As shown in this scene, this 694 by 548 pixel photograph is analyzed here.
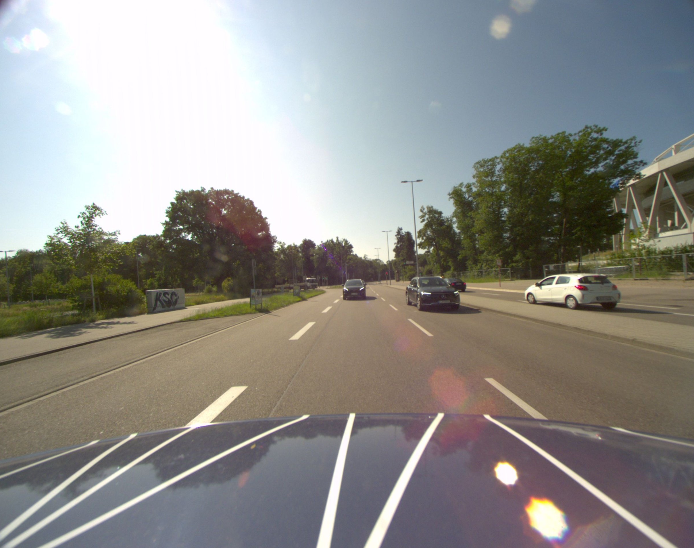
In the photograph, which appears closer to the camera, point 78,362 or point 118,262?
point 78,362

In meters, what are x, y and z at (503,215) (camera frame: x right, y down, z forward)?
(27.65, -10.25, 45.86)

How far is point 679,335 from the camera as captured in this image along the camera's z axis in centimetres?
576

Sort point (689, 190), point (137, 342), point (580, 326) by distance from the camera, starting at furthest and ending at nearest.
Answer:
1. point (689, 190)
2. point (137, 342)
3. point (580, 326)

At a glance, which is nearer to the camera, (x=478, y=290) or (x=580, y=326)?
(x=580, y=326)

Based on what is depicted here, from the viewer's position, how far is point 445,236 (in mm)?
69911

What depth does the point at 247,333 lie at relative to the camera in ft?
30.2

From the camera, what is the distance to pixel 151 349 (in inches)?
292

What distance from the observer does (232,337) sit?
28.3ft

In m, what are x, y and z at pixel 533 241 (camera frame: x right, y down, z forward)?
(31.27, -5.32, 43.20)

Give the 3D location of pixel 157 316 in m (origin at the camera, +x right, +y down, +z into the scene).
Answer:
(-10.75, 2.46, 15.09)

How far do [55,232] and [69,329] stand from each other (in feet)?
18.4

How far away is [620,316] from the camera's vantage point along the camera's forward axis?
9067 millimetres

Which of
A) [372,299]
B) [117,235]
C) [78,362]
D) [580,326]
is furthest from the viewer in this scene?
[372,299]

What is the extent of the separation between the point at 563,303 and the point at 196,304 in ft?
79.8

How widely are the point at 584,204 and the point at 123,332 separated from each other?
62845mm

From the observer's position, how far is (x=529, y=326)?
323 inches

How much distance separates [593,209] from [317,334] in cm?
5695

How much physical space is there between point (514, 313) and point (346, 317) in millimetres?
6898

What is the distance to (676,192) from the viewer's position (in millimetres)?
53779

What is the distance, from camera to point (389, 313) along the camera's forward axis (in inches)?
491

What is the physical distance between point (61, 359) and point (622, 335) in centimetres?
1385
